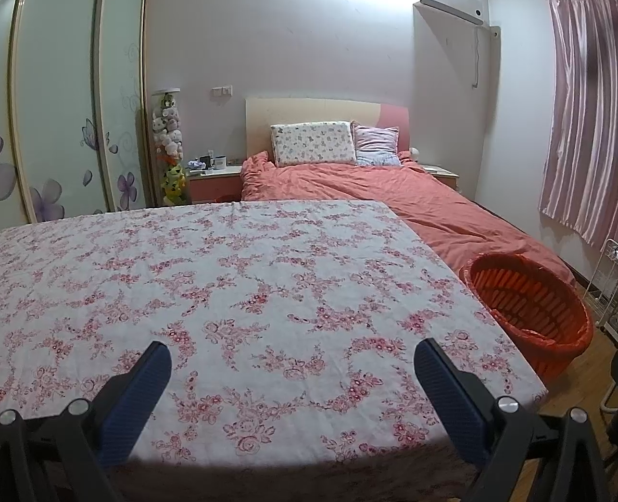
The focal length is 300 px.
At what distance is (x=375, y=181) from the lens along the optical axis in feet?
6.409

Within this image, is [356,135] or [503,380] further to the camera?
[356,135]

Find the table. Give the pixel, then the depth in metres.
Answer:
[219, 287], 0.379 metres

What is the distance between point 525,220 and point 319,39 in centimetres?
262.7

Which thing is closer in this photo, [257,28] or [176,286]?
[176,286]

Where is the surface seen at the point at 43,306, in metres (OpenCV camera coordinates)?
(-0.389, 0.076, 0.298)

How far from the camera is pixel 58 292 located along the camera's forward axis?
0.332m

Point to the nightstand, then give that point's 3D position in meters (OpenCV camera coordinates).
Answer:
(214, 188), at (-0.734, -0.495, 2.197)

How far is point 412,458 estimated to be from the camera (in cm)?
19.4

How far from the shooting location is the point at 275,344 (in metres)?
0.296

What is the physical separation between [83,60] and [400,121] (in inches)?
101.37

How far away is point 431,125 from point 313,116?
1.259m

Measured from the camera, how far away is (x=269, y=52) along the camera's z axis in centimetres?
211.1

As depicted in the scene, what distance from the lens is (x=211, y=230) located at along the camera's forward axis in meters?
0.538

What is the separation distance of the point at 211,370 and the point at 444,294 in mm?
314

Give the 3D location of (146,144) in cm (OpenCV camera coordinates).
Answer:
(-137.7, -93.2, 214.9)

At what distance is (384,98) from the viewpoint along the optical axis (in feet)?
8.127

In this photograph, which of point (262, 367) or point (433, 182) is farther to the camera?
point (433, 182)

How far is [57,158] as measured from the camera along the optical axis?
0.987m
